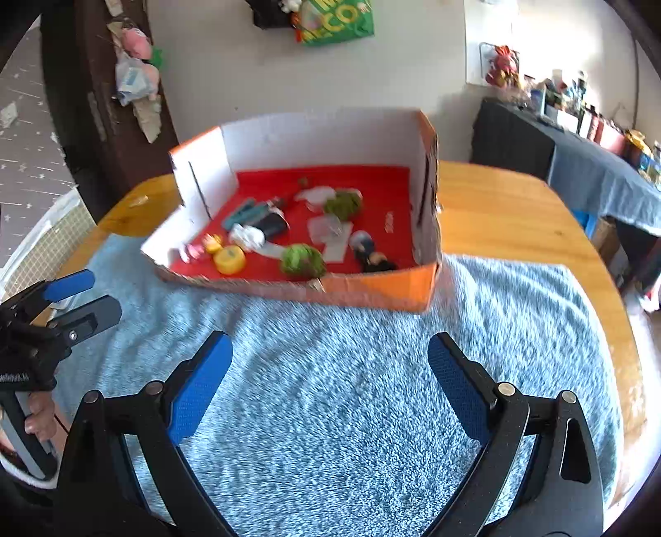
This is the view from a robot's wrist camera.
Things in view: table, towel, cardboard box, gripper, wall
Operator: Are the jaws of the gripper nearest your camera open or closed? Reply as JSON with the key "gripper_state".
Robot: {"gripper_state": "open"}
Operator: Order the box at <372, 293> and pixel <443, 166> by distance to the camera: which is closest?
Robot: Between the box at <372, 293> and pixel <443, 166>, the one that comes first in depth is the box at <372, 293>.
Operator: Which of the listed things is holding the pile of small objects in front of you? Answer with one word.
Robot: Box
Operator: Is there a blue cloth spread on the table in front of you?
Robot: Yes, a fluffy blue cloth is spread over part of the table.
